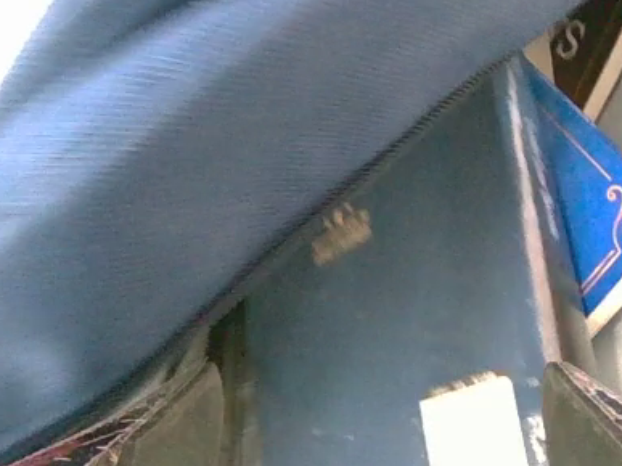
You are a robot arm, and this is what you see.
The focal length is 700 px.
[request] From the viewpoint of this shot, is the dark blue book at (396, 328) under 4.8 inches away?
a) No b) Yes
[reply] a)
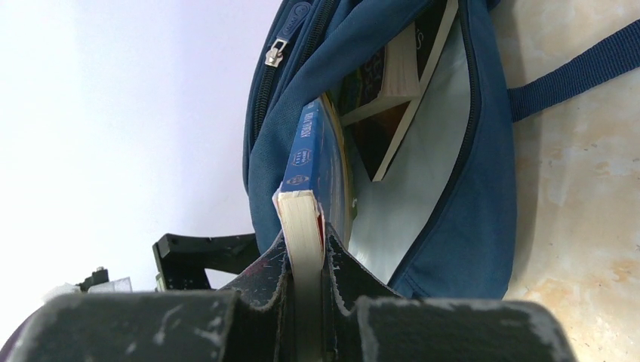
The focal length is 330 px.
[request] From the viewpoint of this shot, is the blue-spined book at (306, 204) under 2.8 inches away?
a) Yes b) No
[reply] b)
